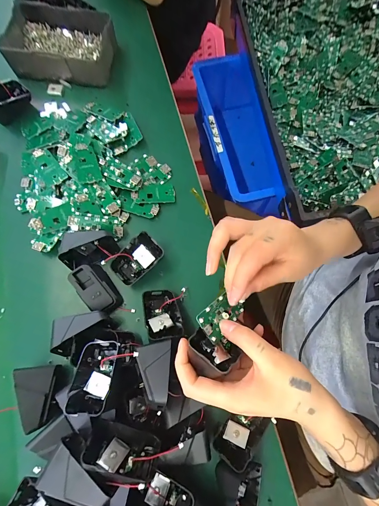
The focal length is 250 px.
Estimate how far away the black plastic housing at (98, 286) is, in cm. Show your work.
Opposite edges: (80, 265), (111, 312)
Real size: about 7.3 cm
Apparent size = sqrt((111 - 80)^2 + (312 - 265)^2) = 56 px
Distance = focal length * real size / apparent size = 250 * 7.3 / 56 = 32.6 cm
